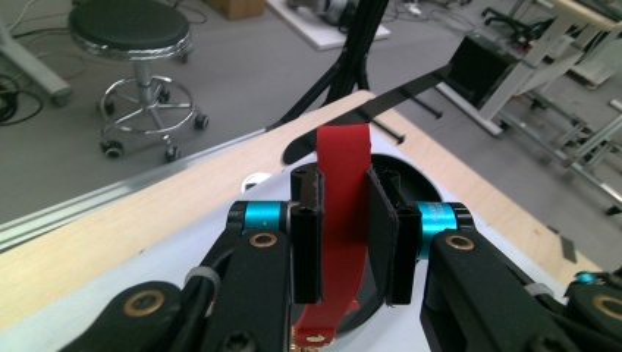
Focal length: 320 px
Query: what depth is the red strap at <341, 220> at
Report lengths in m.
Result: 0.10m
Query: Determine whether pixel <200, 43> is located at a distance greater than 2.6m from the camera.
Result: no
Query: What's the difference between how far pixel <424, 35> is and how far pixel <459, 101> is from the camera? Report lengths in m.
Result: 0.59m
Query: Which sits closer to the camera, pixel <74, 272> or pixel <530, 129>, in this frame?
Result: pixel <74, 272>
